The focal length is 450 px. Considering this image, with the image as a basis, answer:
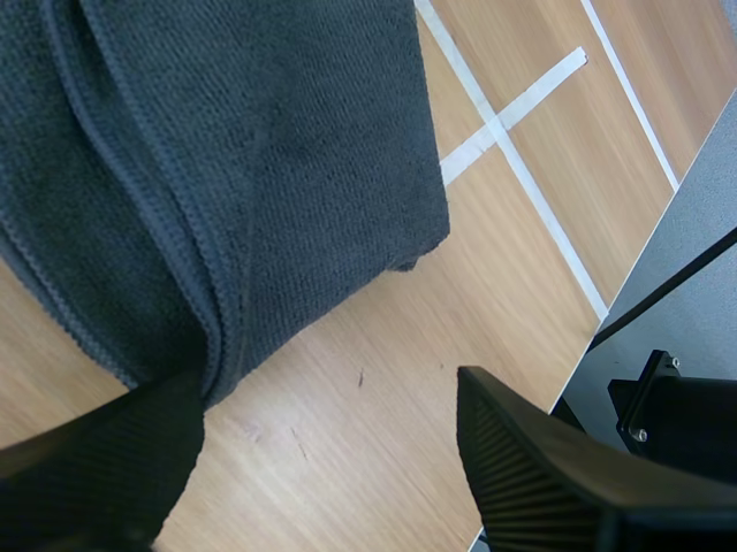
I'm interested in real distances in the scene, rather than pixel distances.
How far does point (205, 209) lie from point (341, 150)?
0.050 m

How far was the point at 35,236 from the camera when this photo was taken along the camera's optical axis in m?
0.097

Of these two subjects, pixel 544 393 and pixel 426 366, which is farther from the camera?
pixel 544 393

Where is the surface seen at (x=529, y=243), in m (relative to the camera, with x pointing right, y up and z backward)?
(0.089, 0.018, -0.262)

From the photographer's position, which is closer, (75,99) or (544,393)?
(75,99)

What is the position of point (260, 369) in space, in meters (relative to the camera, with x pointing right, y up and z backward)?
(-0.044, -0.036, -0.169)

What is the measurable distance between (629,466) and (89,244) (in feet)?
0.383

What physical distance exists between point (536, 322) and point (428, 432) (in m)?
0.095

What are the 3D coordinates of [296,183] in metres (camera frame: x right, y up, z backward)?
(-0.023, 0.026, -0.129)

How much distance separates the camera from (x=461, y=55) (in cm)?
25.1

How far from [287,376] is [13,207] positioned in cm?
10.6

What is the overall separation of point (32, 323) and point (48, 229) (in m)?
0.052

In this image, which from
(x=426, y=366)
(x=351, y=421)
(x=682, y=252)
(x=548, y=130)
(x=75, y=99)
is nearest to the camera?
(x=75, y=99)

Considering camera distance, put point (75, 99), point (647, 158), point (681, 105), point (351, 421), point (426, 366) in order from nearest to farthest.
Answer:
1. point (75, 99)
2. point (351, 421)
3. point (426, 366)
4. point (647, 158)
5. point (681, 105)

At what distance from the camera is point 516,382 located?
0.242m

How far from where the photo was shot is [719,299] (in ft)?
2.394

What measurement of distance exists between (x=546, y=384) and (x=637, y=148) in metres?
0.217

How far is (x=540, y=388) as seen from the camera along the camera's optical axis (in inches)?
9.92

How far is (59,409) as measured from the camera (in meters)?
0.134

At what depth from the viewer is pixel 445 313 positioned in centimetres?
22.1

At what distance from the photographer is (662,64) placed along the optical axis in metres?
0.393

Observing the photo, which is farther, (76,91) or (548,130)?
(548,130)

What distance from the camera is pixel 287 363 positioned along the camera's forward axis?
175 mm
